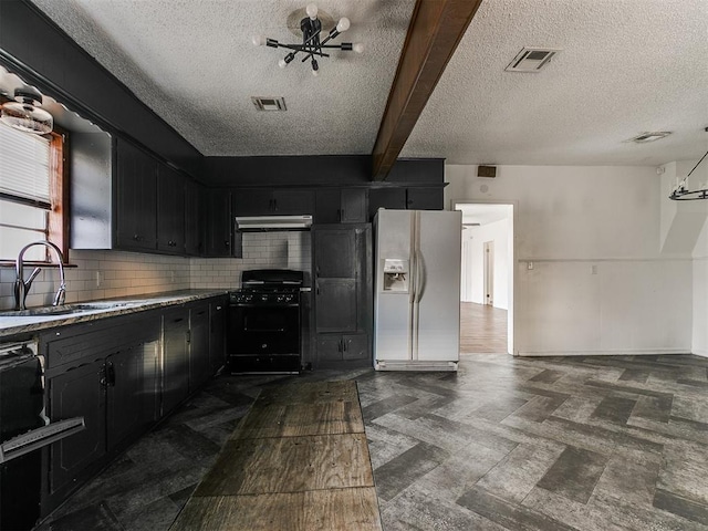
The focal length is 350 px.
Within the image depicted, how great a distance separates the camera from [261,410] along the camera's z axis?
1297mm

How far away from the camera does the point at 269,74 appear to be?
2625mm

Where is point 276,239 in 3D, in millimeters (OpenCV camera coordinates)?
(-1055, -352, 4711)

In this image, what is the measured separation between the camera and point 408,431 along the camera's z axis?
8.61ft

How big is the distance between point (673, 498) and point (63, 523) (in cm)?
316

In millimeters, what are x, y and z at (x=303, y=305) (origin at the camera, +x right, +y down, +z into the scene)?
(-642, 515, 4441)

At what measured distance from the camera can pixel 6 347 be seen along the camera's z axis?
1.48m

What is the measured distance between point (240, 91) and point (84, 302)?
209 cm

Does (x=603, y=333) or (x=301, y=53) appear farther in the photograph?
(x=603, y=333)

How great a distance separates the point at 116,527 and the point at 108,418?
0.66m

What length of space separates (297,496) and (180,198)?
3732mm

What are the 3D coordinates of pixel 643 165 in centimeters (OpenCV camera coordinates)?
(414, -143, 499)

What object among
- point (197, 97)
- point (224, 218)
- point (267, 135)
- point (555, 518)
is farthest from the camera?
point (224, 218)

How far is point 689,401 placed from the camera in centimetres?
328

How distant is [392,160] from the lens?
3.60 meters

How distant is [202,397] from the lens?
10.9ft

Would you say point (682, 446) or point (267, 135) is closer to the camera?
point (682, 446)

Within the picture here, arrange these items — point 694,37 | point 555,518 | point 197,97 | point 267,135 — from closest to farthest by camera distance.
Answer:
point 555,518 < point 694,37 < point 197,97 < point 267,135

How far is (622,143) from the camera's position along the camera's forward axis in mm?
4117

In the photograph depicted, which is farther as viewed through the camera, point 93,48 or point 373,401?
point 373,401

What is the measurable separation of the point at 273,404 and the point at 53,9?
98.1 inches

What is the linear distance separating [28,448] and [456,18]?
2586mm

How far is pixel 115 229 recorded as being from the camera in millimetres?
2701
